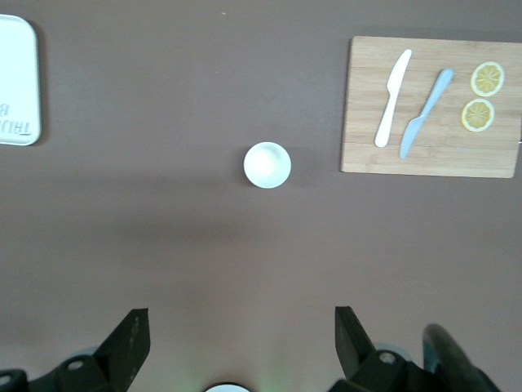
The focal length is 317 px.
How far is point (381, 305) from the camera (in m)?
0.66
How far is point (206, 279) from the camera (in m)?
0.65
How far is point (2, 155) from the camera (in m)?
0.59
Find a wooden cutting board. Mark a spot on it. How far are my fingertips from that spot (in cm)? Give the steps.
Where the fingertips would meet: at (242, 312), depth ≈ 16.4 cm
Wooden cutting board: at (359, 82), depth ≈ 56.4 cm
Ahead = object depth − fingertip depth = 56.4 − 16.4 = 40.0 cm
Right of the fingertips ≈ 18.4 cm
Down from the fingertips ≈ -26.5 cm
Total distance = √(ahead² + right² + down²) = √(40.0² + 18.4² + (-26.5)²) = 51.4 cm
